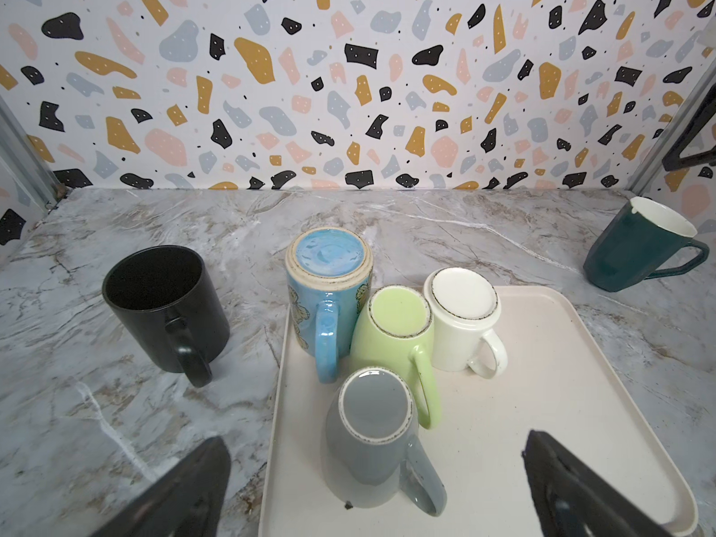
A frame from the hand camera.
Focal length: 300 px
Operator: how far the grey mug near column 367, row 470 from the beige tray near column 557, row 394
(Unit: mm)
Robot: 244mm
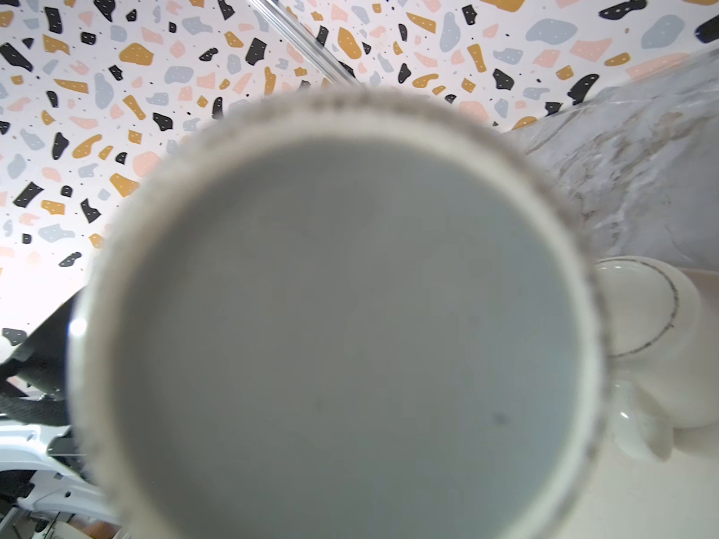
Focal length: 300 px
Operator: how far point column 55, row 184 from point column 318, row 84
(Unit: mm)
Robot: 596mm
